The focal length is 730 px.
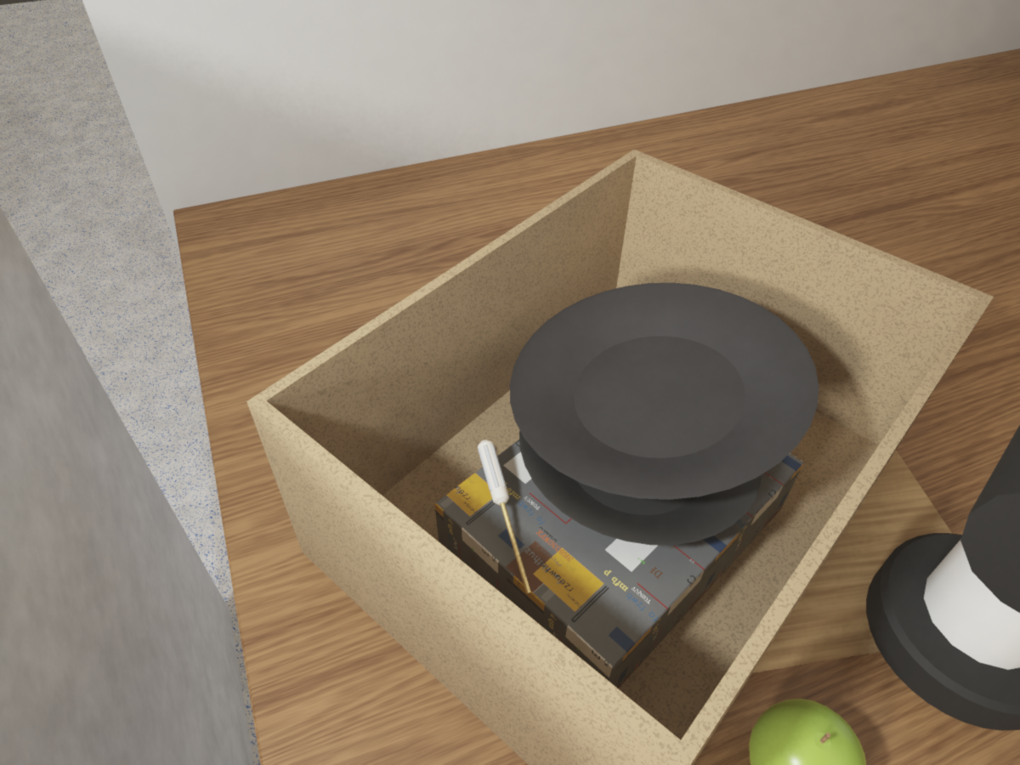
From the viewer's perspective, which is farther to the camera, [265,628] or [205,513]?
[205,513]

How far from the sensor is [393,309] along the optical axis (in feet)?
1.60

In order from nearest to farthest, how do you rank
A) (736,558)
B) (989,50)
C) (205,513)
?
(736,558) < (989,50) < (205,513)

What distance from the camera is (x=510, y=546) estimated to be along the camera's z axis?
481 millimetres

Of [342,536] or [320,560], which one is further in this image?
[320,560]

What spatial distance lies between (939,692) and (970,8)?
1112mm

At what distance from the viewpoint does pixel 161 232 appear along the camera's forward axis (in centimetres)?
242.1

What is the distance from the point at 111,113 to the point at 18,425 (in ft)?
9.27

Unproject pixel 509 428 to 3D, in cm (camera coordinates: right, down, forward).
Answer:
(0.0, 4.0, 63.4)

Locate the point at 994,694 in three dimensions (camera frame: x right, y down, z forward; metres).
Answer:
(0.299, 0.192, 0.449)

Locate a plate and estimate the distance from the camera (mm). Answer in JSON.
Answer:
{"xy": [664, 391], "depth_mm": 528}

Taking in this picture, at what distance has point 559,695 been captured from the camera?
0.35 m

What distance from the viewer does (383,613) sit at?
486 mm

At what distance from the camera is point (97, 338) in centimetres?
206.3

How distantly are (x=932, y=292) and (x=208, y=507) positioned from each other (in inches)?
61.62

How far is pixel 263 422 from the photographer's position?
0.43m

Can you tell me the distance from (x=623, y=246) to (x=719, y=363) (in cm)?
20.3

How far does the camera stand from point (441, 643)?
0.43m
